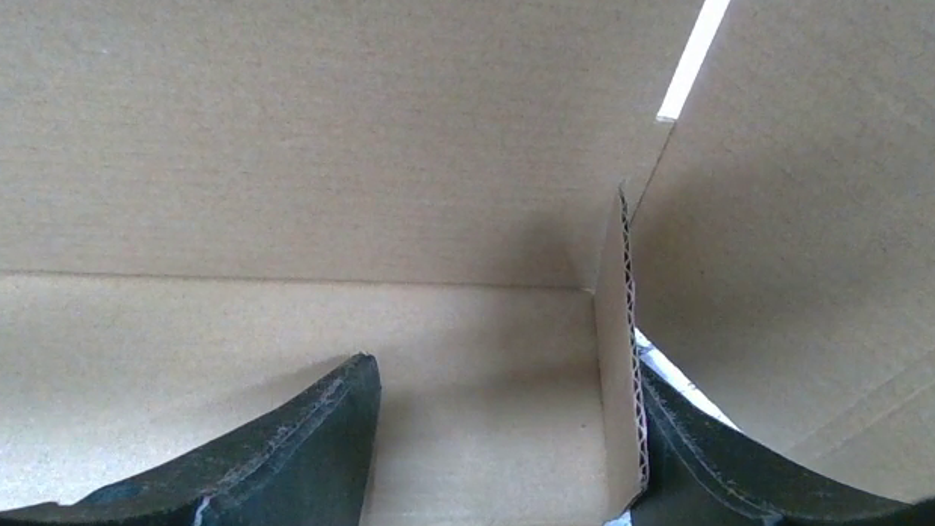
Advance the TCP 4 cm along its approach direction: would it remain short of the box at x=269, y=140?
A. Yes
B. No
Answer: B
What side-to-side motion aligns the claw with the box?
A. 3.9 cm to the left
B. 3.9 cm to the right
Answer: A
